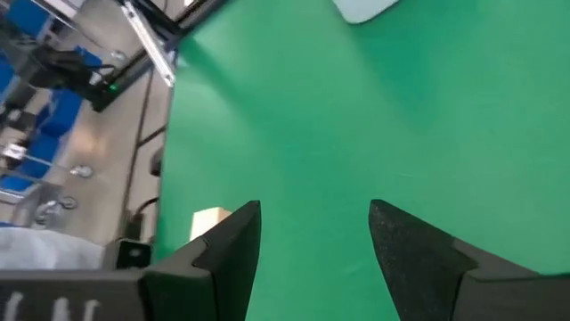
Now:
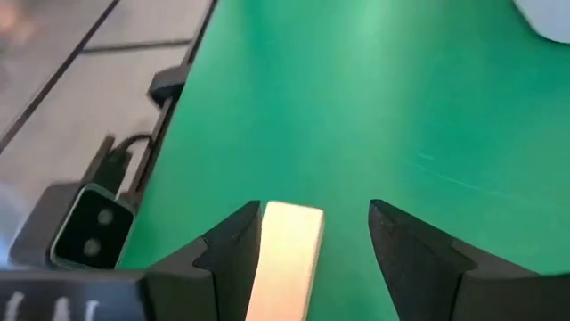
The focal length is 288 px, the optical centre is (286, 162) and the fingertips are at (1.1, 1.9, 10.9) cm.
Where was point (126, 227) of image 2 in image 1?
[150, 255]
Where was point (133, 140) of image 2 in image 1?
[145, 205]
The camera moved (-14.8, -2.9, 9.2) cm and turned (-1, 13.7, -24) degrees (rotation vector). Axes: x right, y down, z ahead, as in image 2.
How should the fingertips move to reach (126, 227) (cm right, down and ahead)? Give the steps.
In image 1: (150, 255)
Lens distortion: small
With the camera's turn undone = (150, 255) rotated by (1, -13.7, 24) degrees = (24, 176)
Disparity in x = 24 − 126 = -102 px
Pixels from centre = 24 − 286 = -262 px
Depth = (focal length × move right − pixels from centre × move ahead) ÷ disparity = (288 × (-14.8) − (-262) × 9.2) ÷ (-102) = (-4262.4 − (-2410.4)) ÷ (-102) = -1852 ÷ (-102) = 18.2 cm
Right of the camera = (x − centre x) × depth ÷ focal length = (126 − 286) × 18.2 ÷ 288 = -10.1 cm
Down from the camera = (y − centre y) × depth ÷ focal length = (227 − 162) × 18.2 ÷ 288 = 4.1 cm
From the fingertips = (right, down, depth) − fingertips = (-10.1, 4.1, 18.2) − (1.1, 1.9, 10.9) = (-11.2, 2.2, 7.3) cm
Would closing now pinch that exact spot? no
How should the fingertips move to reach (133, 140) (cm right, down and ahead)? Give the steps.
In image 1: (145, 205)
Lens distortion: small
With the camera's turn undone = (145, 205) rotated by (1, -13.7, 24) degrees = (43, 120)
Disparity in x = 43 − 133 = -90 px
Pixels from centre = 43 − 286 = -243 px
Depth = (focal length × move right − pixels from centre × move ahead) ÷ disparity = (288 × (-14.8) − (-243) × 9.2) ÷ (-90) = (-4262.4 − (-2235.6)) ÷ (-90) = -2026.8 ÷ (-90) = 22.5 cm
Right of the camera = (x − centre x) × depth ÷ focal length = (133 − 286) × 22.5 ÷ 288 = -12.0 cm
Down from the camera = (y − centre y) × depth ÷ focal length = (140 − 162) × 22.5 ÷ 288 = -1.7 cm
From the fingertips = (right, down, depth) − fingertips = (-12.0, -1.7, 22.5) − (1.1, 1.9, 10.9) = (-13.1, -3.6, 11.6) cm
Would closing now pinch that exact spot? no
